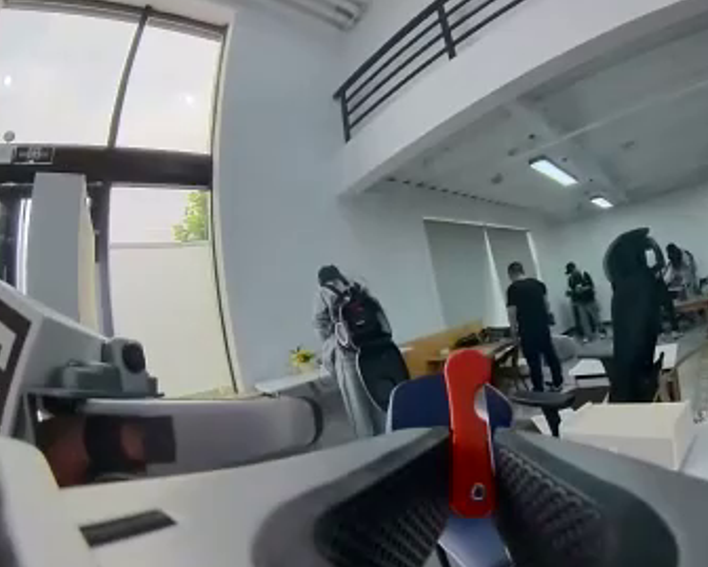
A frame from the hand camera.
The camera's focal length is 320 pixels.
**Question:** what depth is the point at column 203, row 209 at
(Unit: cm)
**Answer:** 304.1 cm

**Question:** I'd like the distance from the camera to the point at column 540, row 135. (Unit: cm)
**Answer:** 264.1 cm

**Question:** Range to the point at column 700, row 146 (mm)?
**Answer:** 2386 mm

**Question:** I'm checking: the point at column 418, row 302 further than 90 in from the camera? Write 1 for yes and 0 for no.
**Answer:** 1

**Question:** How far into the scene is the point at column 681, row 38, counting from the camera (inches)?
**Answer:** 43.1 in

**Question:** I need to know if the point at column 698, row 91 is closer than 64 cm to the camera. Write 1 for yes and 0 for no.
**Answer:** 0

